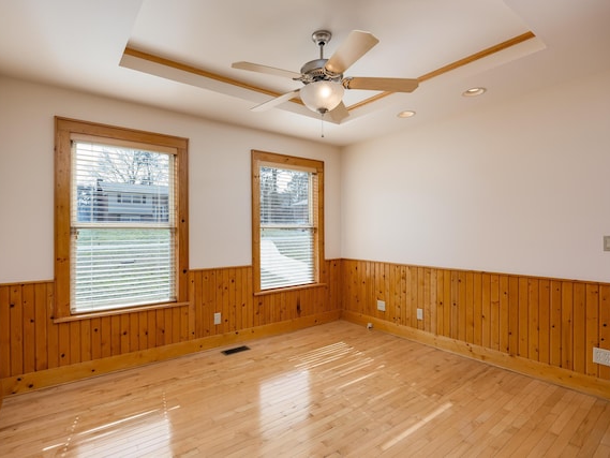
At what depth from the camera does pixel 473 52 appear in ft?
8.84

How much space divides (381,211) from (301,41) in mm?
2624

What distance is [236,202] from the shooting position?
4036mm

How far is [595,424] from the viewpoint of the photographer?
7.85 feet

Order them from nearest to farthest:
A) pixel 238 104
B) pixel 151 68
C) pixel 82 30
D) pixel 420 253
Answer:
pixel 82 30 → pixel 151 68 → pixel 238 104 → pixel 420 253

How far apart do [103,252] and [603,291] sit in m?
4.34

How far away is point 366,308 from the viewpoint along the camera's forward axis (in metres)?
4.78

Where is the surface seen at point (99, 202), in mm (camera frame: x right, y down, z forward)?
(-1946, -253, 3133)

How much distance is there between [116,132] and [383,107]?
8.70 ft

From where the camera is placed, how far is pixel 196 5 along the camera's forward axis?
6.87ft

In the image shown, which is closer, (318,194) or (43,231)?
(43,231)

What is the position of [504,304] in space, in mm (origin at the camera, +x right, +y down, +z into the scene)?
(1965, 741, 3371)

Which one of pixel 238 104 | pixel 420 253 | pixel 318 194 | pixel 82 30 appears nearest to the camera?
pixel 82 30

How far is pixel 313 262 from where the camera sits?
4946 mm

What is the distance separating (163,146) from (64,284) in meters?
1.60

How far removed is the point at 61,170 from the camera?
2911 millimetres

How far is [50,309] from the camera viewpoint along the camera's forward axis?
288cm

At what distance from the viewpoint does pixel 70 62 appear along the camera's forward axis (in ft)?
8.18

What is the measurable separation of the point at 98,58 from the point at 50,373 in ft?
8.65

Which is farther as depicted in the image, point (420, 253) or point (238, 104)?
point (420, 253)

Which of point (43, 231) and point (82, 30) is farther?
point (43, 231)

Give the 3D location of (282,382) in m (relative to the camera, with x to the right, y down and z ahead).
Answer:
(-0.20, 1.36, 2.99)

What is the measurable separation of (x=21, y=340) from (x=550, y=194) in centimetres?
474
